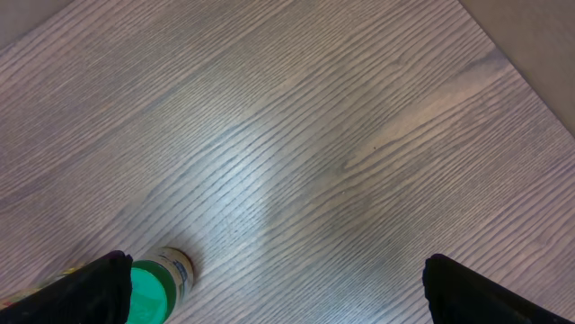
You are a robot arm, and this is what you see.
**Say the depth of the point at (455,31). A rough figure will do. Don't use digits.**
thirty-eight centimetres

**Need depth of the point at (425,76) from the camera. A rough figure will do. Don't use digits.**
thirty-seven centimetres

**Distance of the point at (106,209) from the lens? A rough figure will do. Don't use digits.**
thirty-five centimetres

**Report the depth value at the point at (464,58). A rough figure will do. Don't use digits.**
thirty-seven centimetres

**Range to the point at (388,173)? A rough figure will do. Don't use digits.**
thirty-six centimetres

